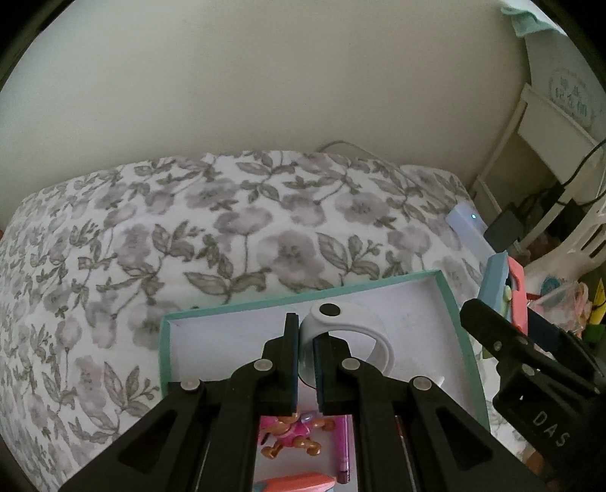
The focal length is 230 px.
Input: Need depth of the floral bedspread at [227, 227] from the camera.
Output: 27.0 cm
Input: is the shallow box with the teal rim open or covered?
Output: Open on top
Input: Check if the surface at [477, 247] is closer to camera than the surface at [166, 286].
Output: nope
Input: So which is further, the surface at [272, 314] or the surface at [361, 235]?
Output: the surface at [361, 235]
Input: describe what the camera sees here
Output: A dark gripper reaches over a shallow teal-rimmed white box holding a white band and some colorful small items, on a surface covered in grey floral fabric against a plain wall.
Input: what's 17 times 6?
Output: 102
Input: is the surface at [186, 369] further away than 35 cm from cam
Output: nope
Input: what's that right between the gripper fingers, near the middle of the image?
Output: It's a white curved band with a dark oval spot on it, something like a wristband.
